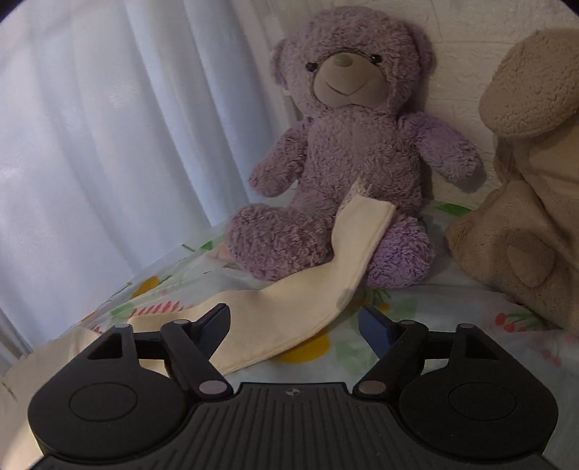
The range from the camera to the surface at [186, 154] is 16.3 in.
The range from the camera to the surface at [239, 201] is 20.3 in.
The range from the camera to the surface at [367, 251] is 9.2 in.
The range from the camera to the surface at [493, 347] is 2.6 in.
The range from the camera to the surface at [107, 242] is 15.8 in.
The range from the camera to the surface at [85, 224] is 14.3 in.
